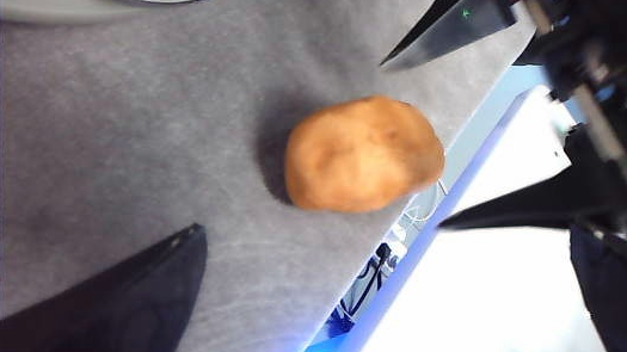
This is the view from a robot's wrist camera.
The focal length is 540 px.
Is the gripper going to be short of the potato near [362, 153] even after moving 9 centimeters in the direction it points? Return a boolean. true
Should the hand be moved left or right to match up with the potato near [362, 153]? left
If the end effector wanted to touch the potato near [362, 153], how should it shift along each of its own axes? 1.3 centimeters left / 3.0 centimeters down / 12.4 centimeters forward
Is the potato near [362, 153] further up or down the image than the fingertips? up
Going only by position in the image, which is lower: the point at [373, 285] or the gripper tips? the point at [373, 285]
